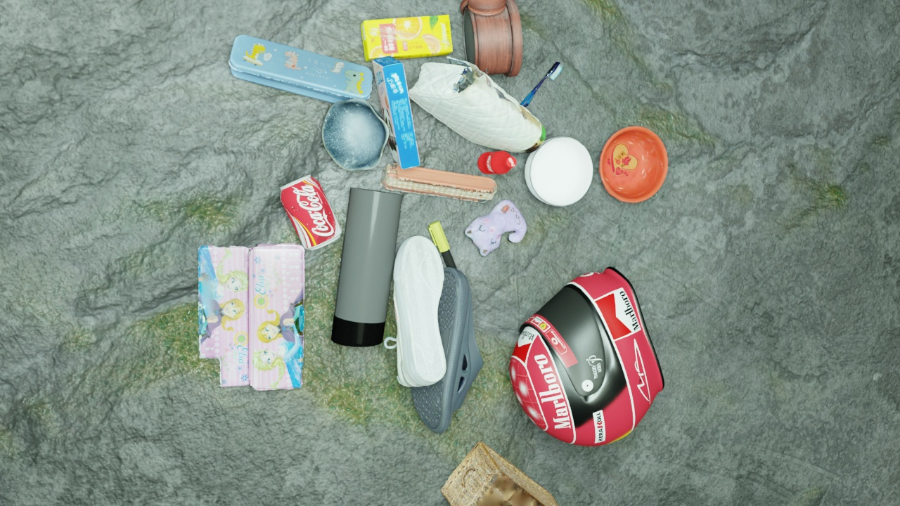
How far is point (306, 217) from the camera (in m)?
0.954
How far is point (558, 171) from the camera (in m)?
1.046
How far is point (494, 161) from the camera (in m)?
1.004
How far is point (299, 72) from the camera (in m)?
0.930
